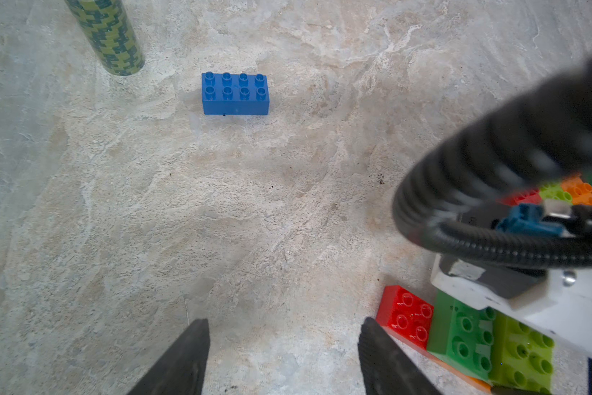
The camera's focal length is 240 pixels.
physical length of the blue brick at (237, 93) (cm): 6
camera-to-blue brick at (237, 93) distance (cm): 23
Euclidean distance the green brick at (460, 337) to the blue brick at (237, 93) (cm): 24
